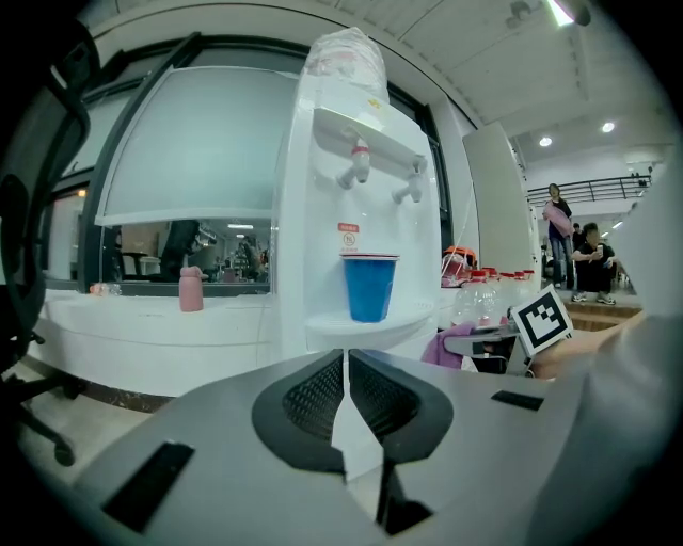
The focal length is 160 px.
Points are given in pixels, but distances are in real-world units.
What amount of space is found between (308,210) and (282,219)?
0.166 ft

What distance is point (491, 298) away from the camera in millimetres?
599

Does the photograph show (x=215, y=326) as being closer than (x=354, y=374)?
No

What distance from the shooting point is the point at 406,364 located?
8.0cm

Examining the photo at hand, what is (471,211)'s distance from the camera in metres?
1.14

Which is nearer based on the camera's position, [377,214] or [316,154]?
[316,154]

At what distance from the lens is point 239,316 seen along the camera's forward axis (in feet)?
1.37

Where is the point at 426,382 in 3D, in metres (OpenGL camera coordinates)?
(0.038, -0.051, -0.060)

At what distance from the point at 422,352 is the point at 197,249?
998 mm

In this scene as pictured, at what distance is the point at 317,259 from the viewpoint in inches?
7.99

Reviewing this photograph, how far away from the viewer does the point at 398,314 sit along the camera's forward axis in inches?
8.43

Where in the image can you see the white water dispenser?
[321, 203]

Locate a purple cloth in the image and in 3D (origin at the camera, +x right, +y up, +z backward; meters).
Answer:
(440, 350), at (0.169, -0.137, -0.239)

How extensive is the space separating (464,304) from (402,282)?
652mm

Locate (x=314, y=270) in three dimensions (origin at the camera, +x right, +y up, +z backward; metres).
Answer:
(-0.036, 0.001, -0.201)

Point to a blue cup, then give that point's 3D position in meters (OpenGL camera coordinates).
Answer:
(369, 288), at (0.030, -0.019, -0.175)

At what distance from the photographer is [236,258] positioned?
0.74 m

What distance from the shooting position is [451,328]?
244mm

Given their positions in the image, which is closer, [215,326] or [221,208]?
[215,326]

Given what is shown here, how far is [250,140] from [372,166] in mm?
897
